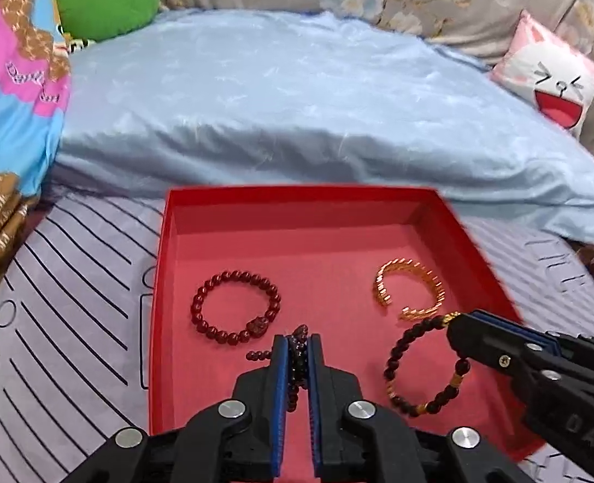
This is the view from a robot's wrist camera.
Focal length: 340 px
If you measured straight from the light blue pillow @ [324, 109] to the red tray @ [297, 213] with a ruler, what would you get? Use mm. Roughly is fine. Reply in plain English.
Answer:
My estimate is 204 mm.
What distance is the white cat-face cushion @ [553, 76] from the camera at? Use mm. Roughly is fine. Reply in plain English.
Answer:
Approximately 754 mm.
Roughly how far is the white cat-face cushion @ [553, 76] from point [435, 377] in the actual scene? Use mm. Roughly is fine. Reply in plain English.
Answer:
1112 mm or so.
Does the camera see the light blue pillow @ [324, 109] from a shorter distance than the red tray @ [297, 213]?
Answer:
No.
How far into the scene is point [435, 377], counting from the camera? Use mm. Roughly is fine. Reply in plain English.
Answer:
I'd say 213 mm.
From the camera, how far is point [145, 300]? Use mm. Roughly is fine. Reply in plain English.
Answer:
About 232 mm from the camera.
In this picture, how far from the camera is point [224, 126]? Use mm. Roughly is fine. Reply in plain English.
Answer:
Roughly 360 mm from the viewpoint.
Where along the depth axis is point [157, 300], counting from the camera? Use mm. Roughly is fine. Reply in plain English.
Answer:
182 mm from the camera.
